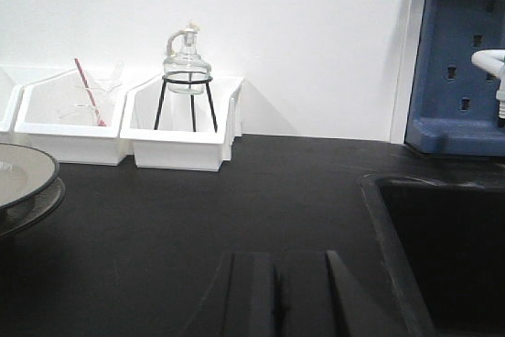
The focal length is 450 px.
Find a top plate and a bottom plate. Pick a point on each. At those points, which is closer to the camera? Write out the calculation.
Top plate: at (21, 170), depth ~ 51.6 cm
Bottom plate: at (23, 215), depth ~ 43.6 cm
Compare the depths: 43.6 < 51.6
Closer to the camera: bottom plate
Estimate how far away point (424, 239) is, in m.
0.722
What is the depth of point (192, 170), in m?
0.705
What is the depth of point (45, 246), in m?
0.490
